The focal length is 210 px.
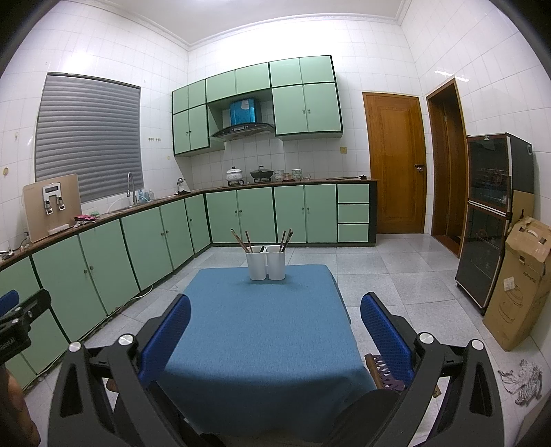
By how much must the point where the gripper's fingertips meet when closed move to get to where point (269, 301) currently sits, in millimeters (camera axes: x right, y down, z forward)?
(-22, 193, 565)

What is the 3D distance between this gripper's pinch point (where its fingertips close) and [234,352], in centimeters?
44.9

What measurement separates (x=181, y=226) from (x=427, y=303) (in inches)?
98.62

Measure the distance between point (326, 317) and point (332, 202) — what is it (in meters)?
1.932

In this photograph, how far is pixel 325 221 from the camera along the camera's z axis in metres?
2.438

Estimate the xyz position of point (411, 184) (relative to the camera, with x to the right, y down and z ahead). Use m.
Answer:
(1.938, -0.708, 2.527)

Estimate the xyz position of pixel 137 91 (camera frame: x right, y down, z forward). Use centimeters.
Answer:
(-179.2, -184.3, 181.0)

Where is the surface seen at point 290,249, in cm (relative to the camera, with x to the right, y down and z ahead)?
(17.8, 18.4, 258.2)

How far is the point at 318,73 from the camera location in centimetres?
196.8

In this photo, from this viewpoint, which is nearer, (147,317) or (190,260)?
(147,317)

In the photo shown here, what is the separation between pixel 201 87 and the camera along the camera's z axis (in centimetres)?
232.3

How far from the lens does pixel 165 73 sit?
219.1 cm

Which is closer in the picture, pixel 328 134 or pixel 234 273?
pixel 234 273

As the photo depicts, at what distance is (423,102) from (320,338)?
3384 millimetres

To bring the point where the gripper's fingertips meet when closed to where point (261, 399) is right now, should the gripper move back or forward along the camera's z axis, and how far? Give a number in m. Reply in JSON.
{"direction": "forward", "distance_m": 0.251}

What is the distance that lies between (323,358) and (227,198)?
8.037ft

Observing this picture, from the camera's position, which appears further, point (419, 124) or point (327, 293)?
point (419, 124)

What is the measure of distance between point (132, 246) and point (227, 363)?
1.596 metres

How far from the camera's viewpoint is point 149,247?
68.51 inches

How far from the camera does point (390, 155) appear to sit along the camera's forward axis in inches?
97.88

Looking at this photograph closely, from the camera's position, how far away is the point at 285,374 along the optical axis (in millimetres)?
398

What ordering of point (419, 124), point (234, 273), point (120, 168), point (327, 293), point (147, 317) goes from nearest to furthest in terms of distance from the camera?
point (327, 293) → point (234, 273) → point (147, 317) → point (120, 168) → point (419, 124)

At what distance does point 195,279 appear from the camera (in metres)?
0.881

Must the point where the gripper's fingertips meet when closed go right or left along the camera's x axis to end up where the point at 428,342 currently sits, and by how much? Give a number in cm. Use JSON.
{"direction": "right", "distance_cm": 6.2}

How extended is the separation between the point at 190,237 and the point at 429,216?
130.80 inches

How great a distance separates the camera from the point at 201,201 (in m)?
2.660

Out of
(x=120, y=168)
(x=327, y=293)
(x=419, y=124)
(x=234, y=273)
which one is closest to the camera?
(x=327, y=293)
